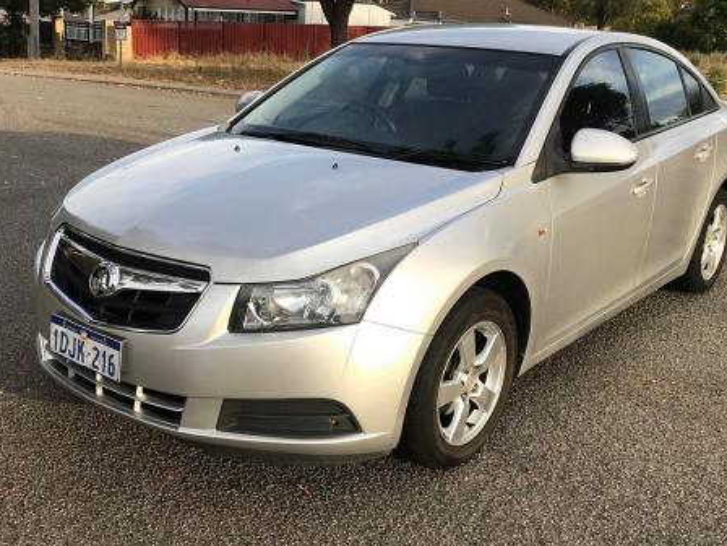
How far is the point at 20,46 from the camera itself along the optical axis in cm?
4067

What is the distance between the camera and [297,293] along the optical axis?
288 centimetres

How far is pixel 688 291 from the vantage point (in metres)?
5.84

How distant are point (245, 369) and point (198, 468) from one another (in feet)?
2.34

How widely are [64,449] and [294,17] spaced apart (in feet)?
188

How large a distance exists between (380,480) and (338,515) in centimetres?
30

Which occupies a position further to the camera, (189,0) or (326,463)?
(189,0)

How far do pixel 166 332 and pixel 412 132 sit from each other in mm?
1587

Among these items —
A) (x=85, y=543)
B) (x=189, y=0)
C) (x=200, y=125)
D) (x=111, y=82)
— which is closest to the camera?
(x=85, y=543)

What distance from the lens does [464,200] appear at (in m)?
3.34

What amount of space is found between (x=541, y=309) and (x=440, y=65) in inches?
52.0

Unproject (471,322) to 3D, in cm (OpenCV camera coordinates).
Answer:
(38, 18, 323)

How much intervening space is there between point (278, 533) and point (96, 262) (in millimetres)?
1133

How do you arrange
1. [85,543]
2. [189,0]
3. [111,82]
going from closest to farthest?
[85,543] → [111,82] → [189,0]

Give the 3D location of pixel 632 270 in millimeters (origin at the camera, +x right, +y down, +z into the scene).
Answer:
(1315, -12, 4524)

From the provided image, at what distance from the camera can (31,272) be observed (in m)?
5.62

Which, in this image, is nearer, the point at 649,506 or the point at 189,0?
the point at 649,506

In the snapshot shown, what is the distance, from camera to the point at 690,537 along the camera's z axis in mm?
3141

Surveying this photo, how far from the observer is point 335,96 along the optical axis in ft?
14.5

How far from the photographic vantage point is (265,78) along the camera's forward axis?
964 inches

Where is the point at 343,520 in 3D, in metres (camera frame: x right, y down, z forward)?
(-0.07, 0.85, 3.10)

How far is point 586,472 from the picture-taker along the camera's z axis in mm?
3543

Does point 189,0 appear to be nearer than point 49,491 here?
No
